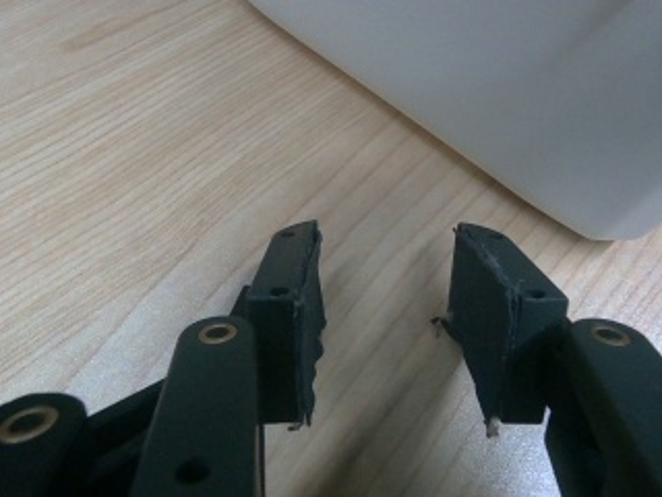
[INFO] range to the box wall at 549,94: 0.091 metres
[INFO] farther target (point 83,201, point 592,371): point 83,201
[INFO] estimated 3D distance, point 158,309 to the box wall at 549,94: 0.101 metres
[INFO] point 209,92 z-depth: 0.144 metres
[INFO] point 166,309 range from camera: 0.111 metres
